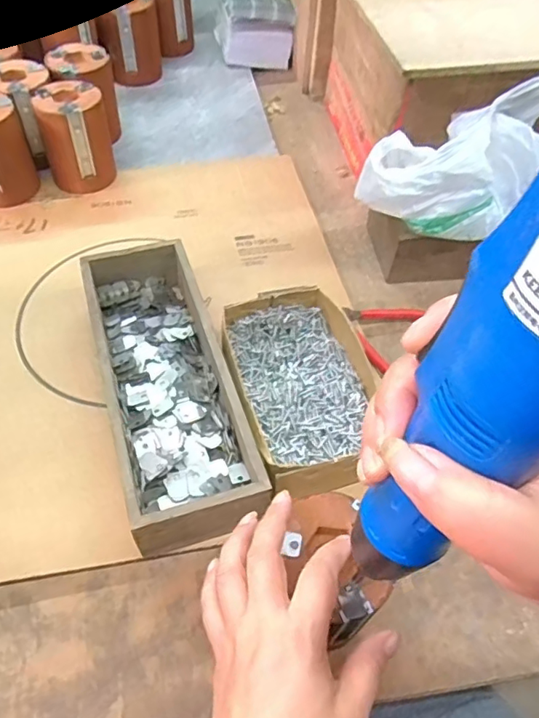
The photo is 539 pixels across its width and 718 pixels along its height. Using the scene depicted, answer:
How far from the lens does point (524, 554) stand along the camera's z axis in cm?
15.0

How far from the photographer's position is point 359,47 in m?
0.665

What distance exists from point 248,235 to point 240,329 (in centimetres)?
18.0

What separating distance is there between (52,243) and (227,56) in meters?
0.466

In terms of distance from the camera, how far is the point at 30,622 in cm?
37.8

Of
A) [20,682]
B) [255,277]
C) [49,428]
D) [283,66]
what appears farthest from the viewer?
[283,66]

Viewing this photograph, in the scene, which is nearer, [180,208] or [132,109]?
[180,208]

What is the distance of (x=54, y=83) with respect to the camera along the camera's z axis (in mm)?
638

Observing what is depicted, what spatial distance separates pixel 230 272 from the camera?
598 mm

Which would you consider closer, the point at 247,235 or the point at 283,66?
the point at 247,235

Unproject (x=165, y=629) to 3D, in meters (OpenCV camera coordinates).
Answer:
(-0.076, 0.197, 0.379)

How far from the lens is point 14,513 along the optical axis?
0.416m

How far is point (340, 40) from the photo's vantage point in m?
0.753

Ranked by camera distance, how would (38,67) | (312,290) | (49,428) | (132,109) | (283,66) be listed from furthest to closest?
1. (283,66)
2. (132,109)
3. (38,67)
4. (312,290)
5. (49,428)

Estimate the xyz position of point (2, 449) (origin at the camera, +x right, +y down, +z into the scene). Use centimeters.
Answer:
(-22.8, 7.7, 44.7)

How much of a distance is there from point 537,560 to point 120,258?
0.456m

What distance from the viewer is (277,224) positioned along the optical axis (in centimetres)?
65.1

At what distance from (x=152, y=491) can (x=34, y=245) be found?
36.3 cm

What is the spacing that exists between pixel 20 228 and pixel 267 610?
0.540 metres

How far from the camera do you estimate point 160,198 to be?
673mm

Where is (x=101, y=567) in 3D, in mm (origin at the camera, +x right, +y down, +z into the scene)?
(-129, 161, 401)

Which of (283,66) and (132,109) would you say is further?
(283,66)

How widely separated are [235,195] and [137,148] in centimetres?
16.6
